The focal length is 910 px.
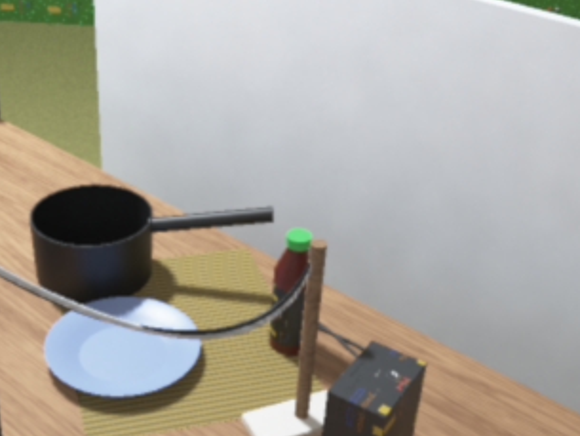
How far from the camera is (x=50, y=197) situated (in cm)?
127.6

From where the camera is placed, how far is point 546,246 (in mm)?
1375

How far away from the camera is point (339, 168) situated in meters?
1.574

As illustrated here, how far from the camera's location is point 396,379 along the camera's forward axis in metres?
0.896

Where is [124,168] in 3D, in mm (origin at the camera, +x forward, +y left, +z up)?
(1965, 365, 108)

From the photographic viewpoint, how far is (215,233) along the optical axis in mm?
1397

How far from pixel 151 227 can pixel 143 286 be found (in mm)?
88

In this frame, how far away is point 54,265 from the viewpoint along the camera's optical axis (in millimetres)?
1193

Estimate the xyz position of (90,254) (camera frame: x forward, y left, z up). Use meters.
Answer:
(1.172, 0.263, -0.048)

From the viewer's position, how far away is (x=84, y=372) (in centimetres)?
109.1

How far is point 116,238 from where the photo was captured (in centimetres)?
135.0

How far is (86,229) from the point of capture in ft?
4.395

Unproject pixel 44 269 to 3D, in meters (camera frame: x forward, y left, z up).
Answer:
(1.210, 0.334, -0.070)

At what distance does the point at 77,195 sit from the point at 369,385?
1.984 feet
